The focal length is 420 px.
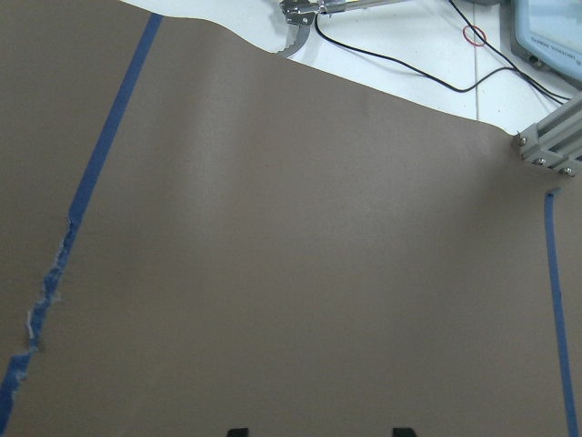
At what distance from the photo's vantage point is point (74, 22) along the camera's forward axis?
34.3cm

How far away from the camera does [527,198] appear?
1.343 ft

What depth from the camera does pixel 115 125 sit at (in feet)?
1.048

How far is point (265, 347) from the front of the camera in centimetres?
29.0

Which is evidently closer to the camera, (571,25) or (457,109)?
(457,109)

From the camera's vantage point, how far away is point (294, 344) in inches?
11.64

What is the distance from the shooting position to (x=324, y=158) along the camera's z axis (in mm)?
362

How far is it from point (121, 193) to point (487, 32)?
630 mm

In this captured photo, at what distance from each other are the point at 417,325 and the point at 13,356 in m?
0.273

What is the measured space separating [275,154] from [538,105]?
49.1 centimetres

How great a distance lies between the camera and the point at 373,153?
1.241 feet

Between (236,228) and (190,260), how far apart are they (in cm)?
4.2

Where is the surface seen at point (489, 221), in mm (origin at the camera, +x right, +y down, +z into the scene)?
(181, 1, 386)

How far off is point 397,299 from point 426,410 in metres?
0.080

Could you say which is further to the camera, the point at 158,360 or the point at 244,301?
the point at 244,301

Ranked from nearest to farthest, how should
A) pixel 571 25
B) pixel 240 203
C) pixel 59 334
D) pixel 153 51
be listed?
1. pixel 59 334
2. pixel 240 203
3. pixel 153 51
4. pixel 571 25

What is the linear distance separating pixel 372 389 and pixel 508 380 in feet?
0.384

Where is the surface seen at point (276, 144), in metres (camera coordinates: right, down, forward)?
(-0.012, -0.064, 0.354)

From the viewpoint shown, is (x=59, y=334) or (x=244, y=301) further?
(x=244, y=301)

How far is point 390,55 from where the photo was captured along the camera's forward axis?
587mm

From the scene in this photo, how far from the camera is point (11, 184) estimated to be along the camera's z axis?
0.929ft

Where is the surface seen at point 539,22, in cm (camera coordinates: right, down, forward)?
(39.8, -31.8, 67.4)

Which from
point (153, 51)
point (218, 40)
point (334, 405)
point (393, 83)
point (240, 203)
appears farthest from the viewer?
point (393, 83)
